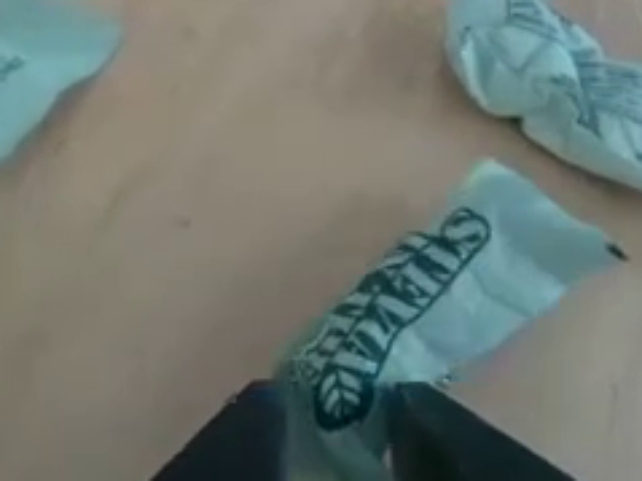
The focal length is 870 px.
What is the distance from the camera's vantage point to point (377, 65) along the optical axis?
137 millimetres

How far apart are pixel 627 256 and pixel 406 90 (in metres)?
0.04

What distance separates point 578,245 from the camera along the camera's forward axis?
118 mm

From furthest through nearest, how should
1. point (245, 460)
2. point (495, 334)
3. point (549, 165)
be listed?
point (549, 165), point (495, 334), point (245, 460)

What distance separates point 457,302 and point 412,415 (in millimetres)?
18

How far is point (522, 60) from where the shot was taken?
0.13 metres

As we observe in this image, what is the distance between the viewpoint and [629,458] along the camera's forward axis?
0.12 meters

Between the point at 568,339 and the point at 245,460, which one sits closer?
the point at 245,460

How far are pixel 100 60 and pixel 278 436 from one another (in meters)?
0.07

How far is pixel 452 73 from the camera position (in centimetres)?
13.8

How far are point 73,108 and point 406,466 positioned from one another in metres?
0.07

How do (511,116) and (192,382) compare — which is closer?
(192,382)

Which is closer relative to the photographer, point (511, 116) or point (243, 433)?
point (243, 433)

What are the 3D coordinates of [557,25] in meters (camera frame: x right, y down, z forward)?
(0.035, -0.032, 0.133)

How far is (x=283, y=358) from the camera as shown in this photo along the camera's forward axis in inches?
4.64

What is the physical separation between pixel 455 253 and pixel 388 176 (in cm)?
2.4

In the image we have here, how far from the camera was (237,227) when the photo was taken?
0.408 ft

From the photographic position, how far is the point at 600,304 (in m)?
0.13

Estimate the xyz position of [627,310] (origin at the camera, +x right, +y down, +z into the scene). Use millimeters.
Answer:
(44, 10, 128)

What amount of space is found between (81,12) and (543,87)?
0.07 meters

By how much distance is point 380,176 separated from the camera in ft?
0.43

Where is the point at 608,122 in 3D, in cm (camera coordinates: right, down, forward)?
(4.2, -1.7, 13.1)

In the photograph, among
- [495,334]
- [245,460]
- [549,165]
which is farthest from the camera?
[549,165]
